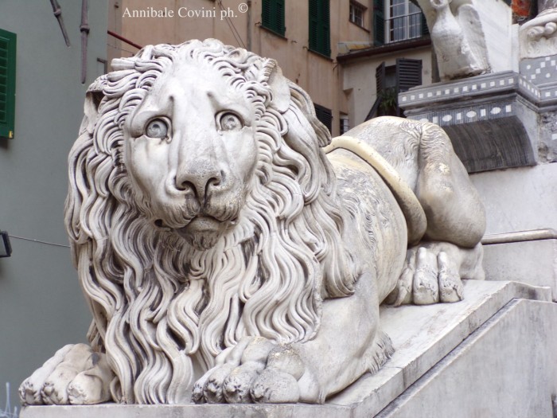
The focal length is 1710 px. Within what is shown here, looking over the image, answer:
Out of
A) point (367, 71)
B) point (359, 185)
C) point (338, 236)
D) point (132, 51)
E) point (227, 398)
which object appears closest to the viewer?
point (227, 398)

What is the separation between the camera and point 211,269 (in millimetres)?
5500

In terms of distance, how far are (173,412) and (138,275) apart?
637 mm

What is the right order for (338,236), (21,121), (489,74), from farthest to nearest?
(21,121), (489,74), (338,236)

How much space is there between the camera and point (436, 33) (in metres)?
11.2

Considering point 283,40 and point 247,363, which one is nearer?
point 247,363

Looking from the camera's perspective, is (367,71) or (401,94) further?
(367,71)

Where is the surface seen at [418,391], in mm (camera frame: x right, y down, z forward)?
(501, 650, 6089)

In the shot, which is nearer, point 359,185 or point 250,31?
point 359,185

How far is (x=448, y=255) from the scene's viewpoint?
7978 mm

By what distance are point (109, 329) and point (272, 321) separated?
532 millimetres

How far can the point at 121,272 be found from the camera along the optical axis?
18.4ft

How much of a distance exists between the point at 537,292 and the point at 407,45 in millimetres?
33433

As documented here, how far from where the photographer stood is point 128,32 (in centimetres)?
2621

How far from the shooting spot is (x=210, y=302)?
215 inches

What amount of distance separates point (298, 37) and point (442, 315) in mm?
29813

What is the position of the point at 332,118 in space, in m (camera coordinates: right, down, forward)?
(1.25, -2.10, 39.57)

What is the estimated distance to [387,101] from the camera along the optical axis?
126 ft

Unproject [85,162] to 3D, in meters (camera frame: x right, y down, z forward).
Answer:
(-0.64, -0.15, 5.62)

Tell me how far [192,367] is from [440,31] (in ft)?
20.4

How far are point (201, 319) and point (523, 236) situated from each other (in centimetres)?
447

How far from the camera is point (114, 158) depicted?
548 centimetres

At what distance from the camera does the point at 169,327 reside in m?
5.44
